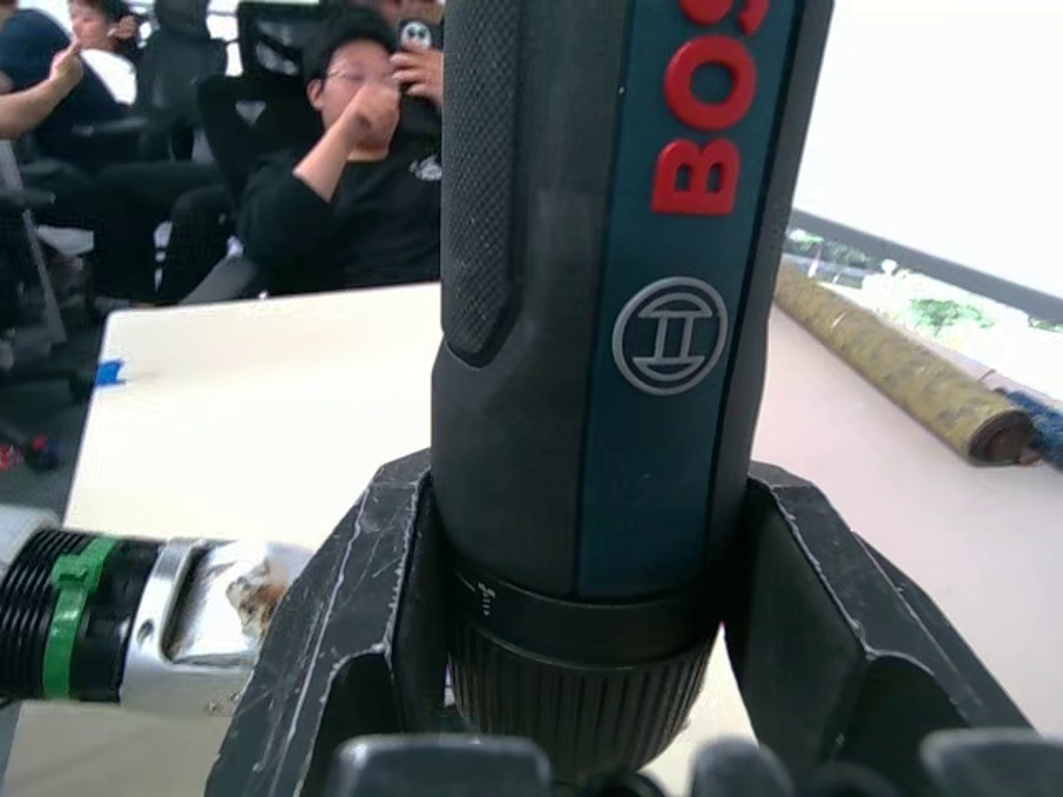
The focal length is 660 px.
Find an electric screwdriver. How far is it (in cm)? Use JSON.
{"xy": [625, 133], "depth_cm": 5.6}
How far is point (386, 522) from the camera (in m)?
0.070
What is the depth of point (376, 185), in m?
1.104
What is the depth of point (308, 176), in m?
0.988
